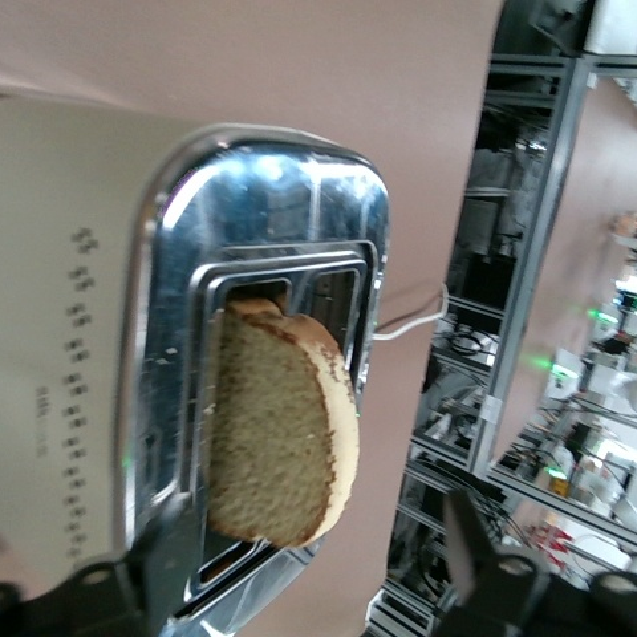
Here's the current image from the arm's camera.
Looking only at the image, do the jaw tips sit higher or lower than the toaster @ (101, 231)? lower
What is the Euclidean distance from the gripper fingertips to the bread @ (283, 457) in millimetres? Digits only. 42
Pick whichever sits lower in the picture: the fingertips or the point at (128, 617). the point at (128, 617)
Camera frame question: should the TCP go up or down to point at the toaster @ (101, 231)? up
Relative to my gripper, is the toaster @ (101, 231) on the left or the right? left
